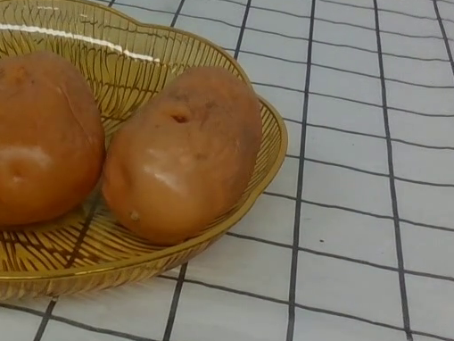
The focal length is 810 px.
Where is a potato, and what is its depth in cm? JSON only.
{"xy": [30, 130], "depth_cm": 32.9}
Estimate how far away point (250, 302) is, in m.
0.340
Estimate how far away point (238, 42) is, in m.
0.547
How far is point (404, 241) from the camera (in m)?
0.385
